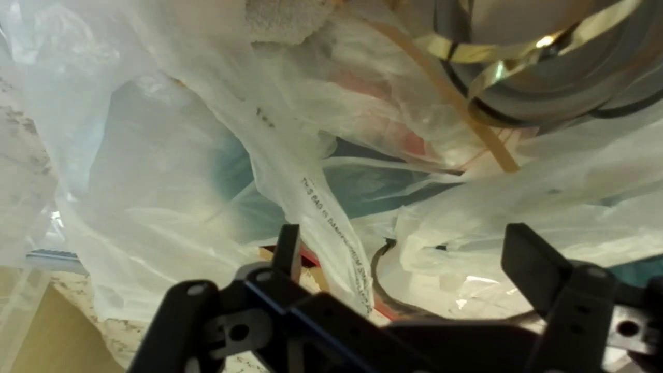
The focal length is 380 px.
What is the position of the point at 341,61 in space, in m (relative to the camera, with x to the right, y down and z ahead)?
(0.004, -0.074, 0.220)

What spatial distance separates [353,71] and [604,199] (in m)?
0.138

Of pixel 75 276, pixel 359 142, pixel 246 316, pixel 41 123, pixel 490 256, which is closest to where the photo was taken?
pixel 246 316

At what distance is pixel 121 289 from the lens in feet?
0.535

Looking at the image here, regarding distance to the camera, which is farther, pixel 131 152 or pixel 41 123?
pixel 131 152

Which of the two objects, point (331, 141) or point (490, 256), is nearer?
point (490, 256)

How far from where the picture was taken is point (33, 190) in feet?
2.573

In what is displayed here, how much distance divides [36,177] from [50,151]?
0.767m

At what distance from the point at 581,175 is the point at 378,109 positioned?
0.332 ft

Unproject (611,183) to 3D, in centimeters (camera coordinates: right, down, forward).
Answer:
(11.5, -0.2, 15.7)

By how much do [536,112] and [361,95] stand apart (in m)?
0.090

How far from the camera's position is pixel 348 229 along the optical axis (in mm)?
168

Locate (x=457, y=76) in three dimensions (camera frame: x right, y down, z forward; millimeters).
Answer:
(50, -45, 153)

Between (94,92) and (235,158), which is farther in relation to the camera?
(235,158)

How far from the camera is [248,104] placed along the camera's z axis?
6.53 inches

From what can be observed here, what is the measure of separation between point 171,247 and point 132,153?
6.2 cm

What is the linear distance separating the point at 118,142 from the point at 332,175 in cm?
11.4

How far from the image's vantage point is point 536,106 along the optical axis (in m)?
0.153

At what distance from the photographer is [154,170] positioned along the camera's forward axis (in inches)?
8.33

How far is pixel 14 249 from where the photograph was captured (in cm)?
96.1

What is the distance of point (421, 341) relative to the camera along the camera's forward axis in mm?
90

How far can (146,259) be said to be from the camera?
0.164 metres

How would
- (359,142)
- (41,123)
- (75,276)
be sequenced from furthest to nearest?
1. (75,276)
2. (359,142)
3. (41,123)
